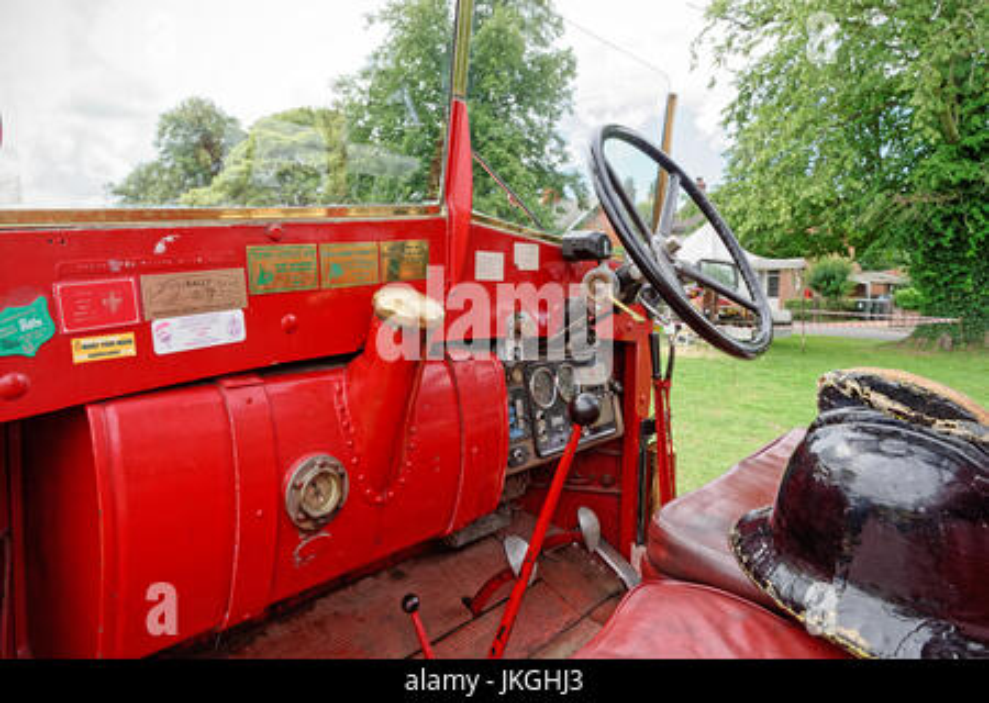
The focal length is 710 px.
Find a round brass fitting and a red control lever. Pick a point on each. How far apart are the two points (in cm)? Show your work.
Round brass fitting: pixel (315, 491), depth: about 96.4 cm
Red control lever: pixel (546, 515), depth: about 107.2 cm
Gap in the image plane: about 32.7 cm
Depth gap = 107.2 - 96.4 = 10.8 cm
Distance = sqrt(gap in the image plane^2 + depth gap^2) = sqrt(32.7^2 + 10.8^2) = 34.4 cm
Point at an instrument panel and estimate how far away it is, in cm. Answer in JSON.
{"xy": [550, 409], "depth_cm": 141.5}
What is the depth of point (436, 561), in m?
1.459
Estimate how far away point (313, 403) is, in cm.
97.6
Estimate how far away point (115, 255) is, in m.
0.806
